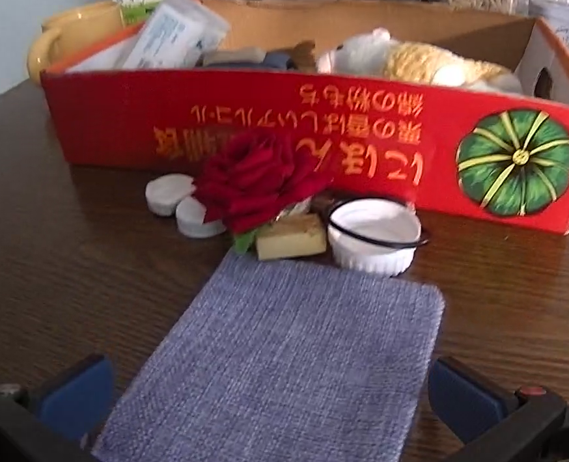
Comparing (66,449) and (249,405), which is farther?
(249,405)

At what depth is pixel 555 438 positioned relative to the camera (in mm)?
76

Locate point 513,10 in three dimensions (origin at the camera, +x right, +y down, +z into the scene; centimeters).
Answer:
(27.8, -26.8, 49.5)

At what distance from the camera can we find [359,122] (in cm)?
22.7

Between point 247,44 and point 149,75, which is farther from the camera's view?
point 247,44

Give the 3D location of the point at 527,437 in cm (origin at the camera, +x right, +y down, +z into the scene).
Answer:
(4.1, 3.4, 6.9)

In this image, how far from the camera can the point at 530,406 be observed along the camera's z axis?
0.08 m

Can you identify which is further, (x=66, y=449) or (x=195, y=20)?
(x=195, y=20)

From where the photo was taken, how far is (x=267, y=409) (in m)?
0.15

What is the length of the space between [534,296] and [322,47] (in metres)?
0.32

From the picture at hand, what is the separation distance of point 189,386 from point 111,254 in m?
0.10

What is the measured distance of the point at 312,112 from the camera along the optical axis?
0.761 ft

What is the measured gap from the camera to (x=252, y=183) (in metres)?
0.20

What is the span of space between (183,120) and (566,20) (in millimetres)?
473

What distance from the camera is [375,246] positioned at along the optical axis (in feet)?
0.66

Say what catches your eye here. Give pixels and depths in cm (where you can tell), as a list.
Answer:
- open red cardboard box (336, 140): 23.7 cm
- red rose (255, 182): 20.2 cm
- small yellowish block (290, 237): 20.9 cm
- flat blue-grey woven cloth (285, 374): 16.7 cm
- black ring (375, 233)

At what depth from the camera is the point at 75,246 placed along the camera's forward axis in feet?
0.79

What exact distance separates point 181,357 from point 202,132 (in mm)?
135
